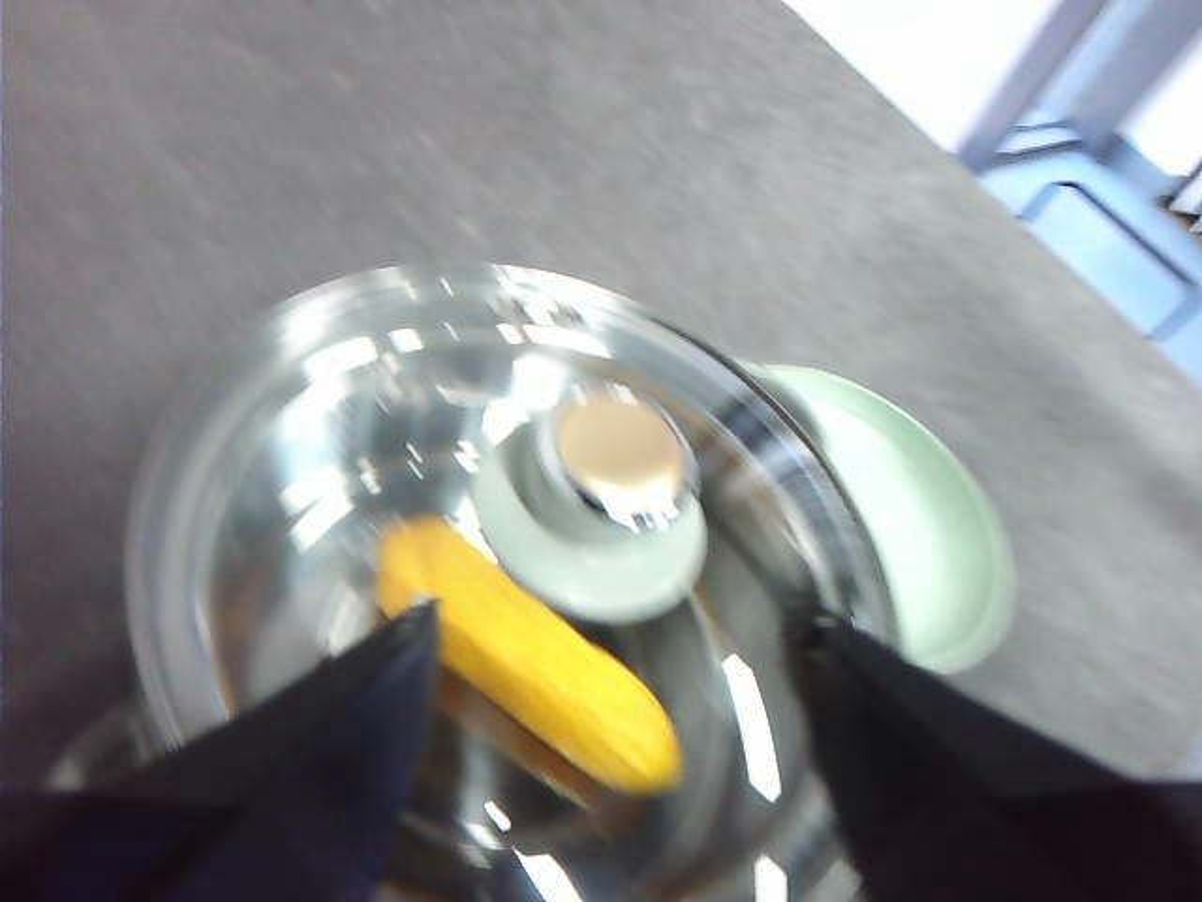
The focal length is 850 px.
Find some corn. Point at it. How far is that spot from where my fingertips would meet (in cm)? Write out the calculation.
Where the fingertips would meet: pixel (614, 624), depth ≈ 13.3 cm
Corn: pixel (536, 658), depth ≈ 22.5 cm
Ahead = object depth − fingertip depth = 22.5 − 13.3 = 9.2 cm
Right of the fingertips ≈ -2.1 cm
Down from the fingertips ≈ 2.8 cm
Distance = √(ahead² + right² + down²) = √(9.2² + (-2.1)² + 2.8²) = 9.8 cm
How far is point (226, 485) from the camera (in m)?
0.267
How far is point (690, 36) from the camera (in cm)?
85.7
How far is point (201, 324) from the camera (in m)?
0.456
